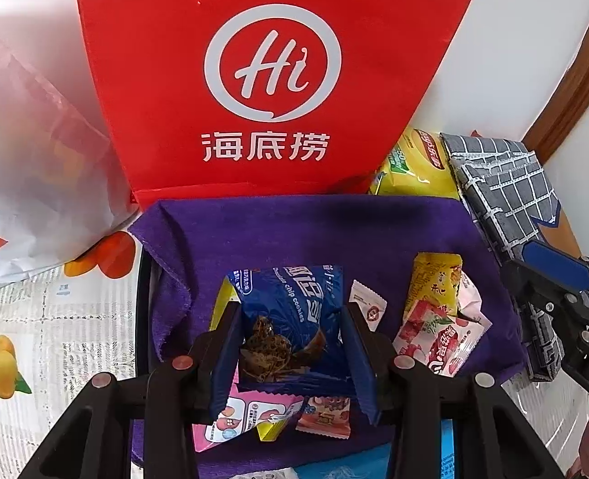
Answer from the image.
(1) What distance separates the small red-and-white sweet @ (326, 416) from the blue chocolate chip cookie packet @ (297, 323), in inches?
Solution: 4.2 in.
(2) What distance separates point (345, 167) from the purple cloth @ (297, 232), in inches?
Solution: 2.9 in.
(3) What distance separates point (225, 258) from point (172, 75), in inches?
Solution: 6.0 in.
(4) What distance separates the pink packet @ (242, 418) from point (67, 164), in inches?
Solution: 8.4 in.
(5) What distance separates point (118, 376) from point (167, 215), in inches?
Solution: 5.5 in.
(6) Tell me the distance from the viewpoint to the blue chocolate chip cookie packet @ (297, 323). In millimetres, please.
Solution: 105 mm.
